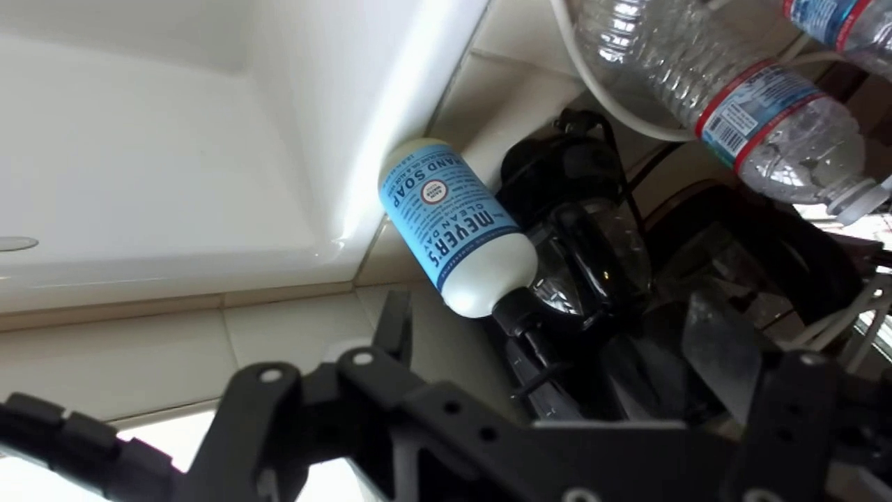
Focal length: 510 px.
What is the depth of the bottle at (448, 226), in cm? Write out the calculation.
Actual span ≈ 6.4 cm
Opposite edges: (413, 254), (492, 194)
Span in the image = √((492 - 413)² + (254 - 194)²) = 99 px
Depth = focal length × actual span / span in the image = 510 × 6.4 / 99 = 33.0 cm
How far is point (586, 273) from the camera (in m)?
0.352
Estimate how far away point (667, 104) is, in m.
0.352
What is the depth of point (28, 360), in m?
0.317
